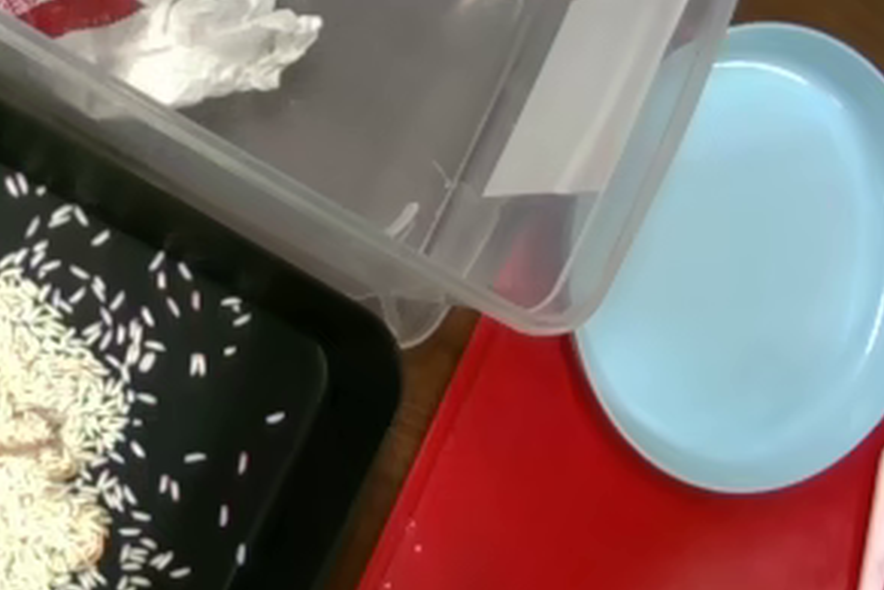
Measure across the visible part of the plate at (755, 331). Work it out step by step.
True size ~ 18.9 cm
Edge pixels: (681, 477), (883, 77)
Size in the image = sqrt((883 - 681)**2 + (477 - 77)**2) = 448 px
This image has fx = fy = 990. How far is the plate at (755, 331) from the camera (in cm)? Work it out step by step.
Distance = focal length * true size / size in the image = 990 * 18.9 / 448 = 41.8 cm
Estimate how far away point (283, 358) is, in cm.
33.8
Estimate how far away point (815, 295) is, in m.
0.417
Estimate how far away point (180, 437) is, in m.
0.325
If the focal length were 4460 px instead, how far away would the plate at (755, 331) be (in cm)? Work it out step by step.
Distance = focal length * true size / size in the image = 4460 * 18.9 / 448 = 188.2 cm
